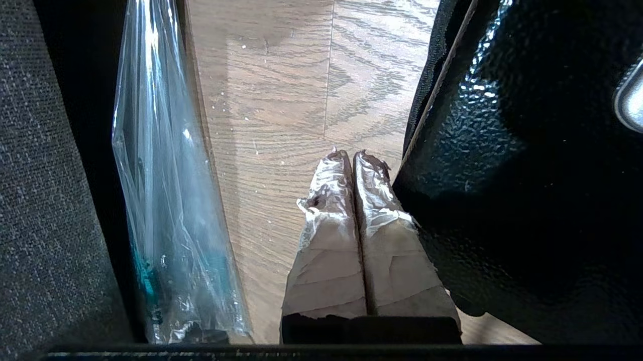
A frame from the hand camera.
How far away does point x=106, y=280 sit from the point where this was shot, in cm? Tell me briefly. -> The z-distance from the camera to point x=106, y=280 is 42.0 cm.
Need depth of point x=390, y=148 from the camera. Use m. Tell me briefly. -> Point x=390, y=148 appears at a camera distance of 0.280 m.
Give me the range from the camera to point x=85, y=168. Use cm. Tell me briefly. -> Point x=85, y=168 has a depth from the camera of 35.5 cm.
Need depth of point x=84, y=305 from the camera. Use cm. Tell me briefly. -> The camera sees point x=84, y=305 at a depth of 40.3 cm.
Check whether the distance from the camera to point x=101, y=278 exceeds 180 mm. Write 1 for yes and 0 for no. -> 1
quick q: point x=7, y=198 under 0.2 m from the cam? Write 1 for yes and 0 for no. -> 0
